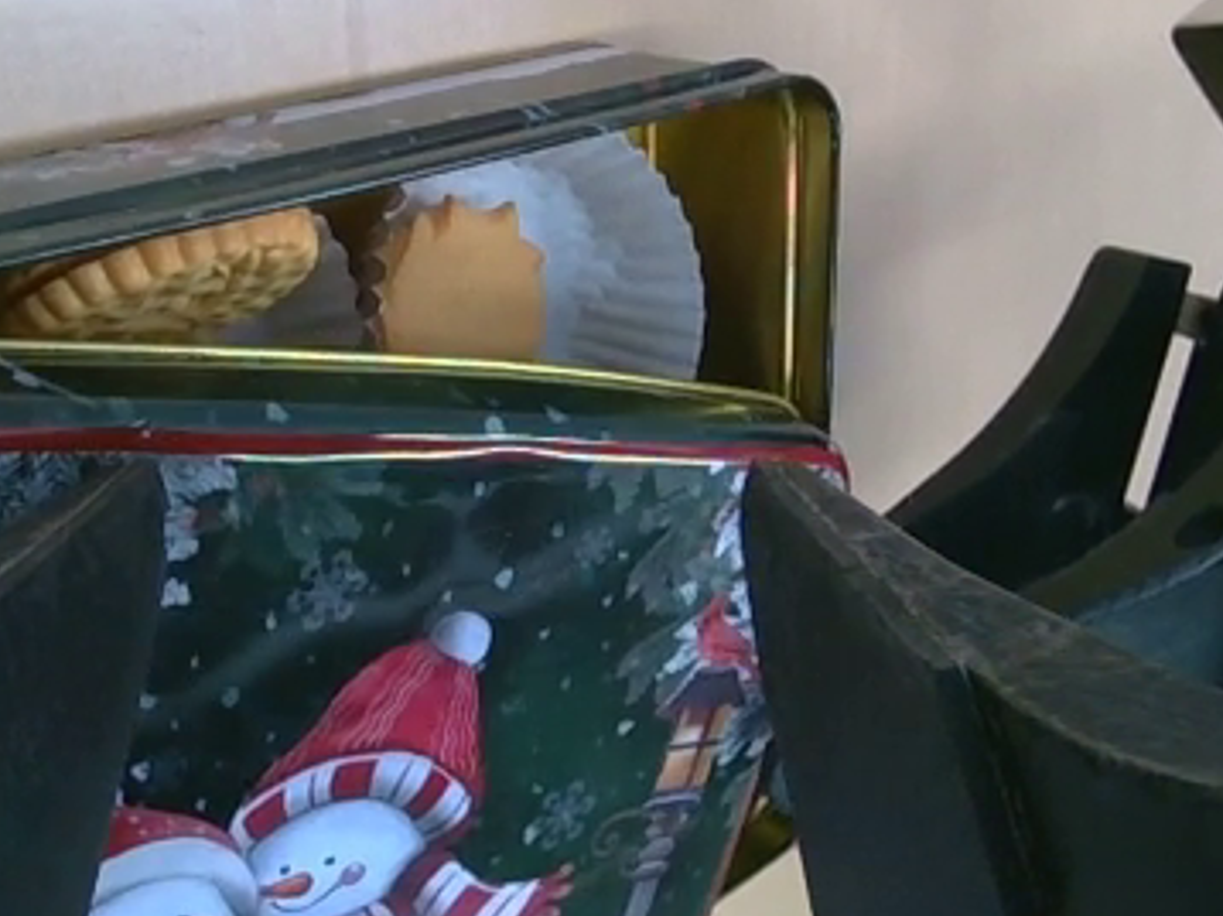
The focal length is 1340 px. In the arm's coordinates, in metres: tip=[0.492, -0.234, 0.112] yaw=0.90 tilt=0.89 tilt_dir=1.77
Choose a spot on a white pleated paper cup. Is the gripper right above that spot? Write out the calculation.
White pleated paper cup: pixel (602, 217)
Going straight down, the gripper lands at: (354, 439)
Gap right in the picture ≈ 0.087 m
Gap up in the picture ≈ 0.013 m
Picture right, in the arm's axes = (cos(yaw), sin(yaw)) = (cos(0.90), sin(0.90)) = (0.622, 0.783)
Picture up, in the arm's axes = (-sin(yaw), cos(yaw)) = (-0.783, 0.622)
Move = gap right × picture right + gap up × picture up = 0.087 × (0.622, 0.783) + 0.013 × (-0.783, 0.622) = (0.044, 0.076) m
New position = tip + move = (0.492, -0.234) + (0.044, 0.076) = (0.536, -0.158) m
Length of the move = √(0.044² + 0.076²) = 0.088 m
Lined up (within 0.02 m)? 0.088 ≥ 0.02, so no
